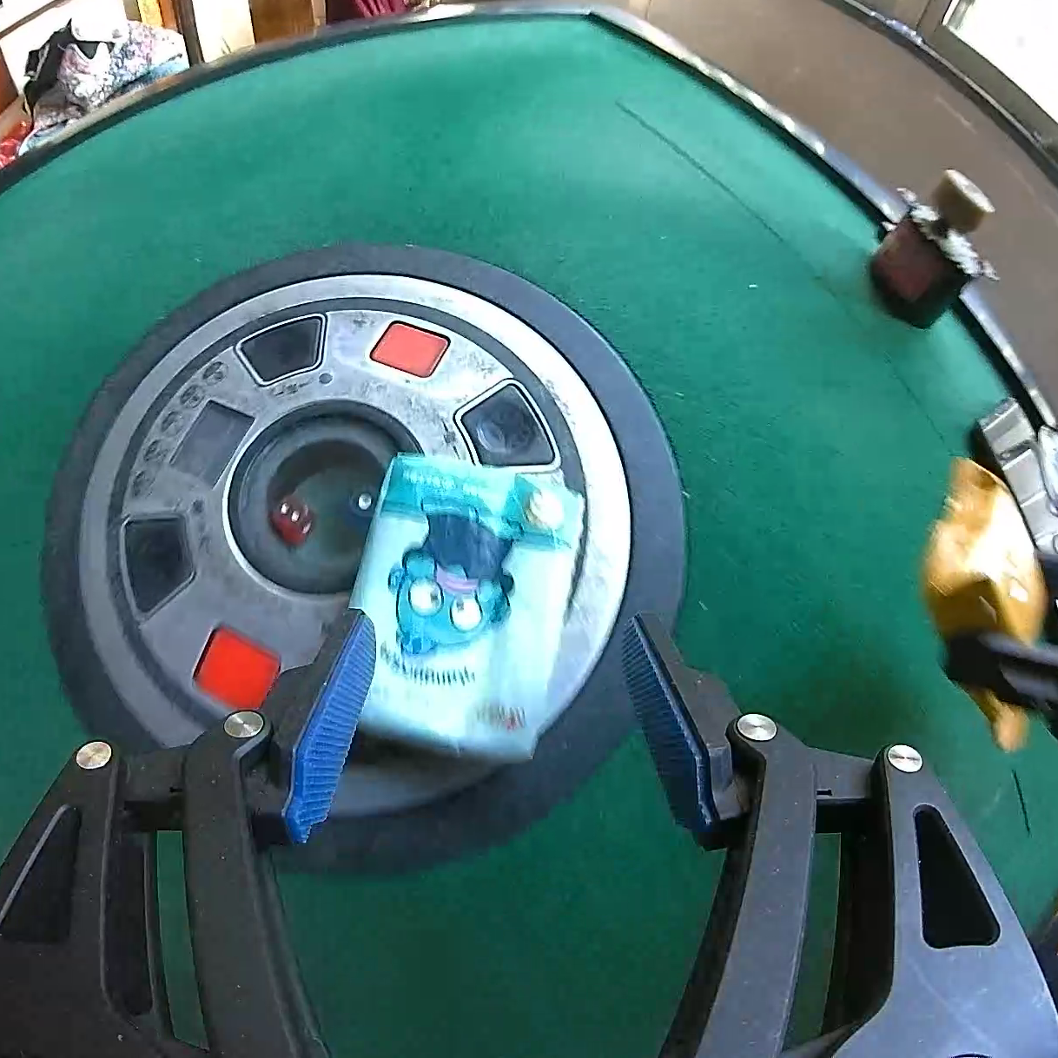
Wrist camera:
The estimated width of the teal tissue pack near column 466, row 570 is 5.5 centimeters.
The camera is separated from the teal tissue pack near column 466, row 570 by 13.7 centimeters.
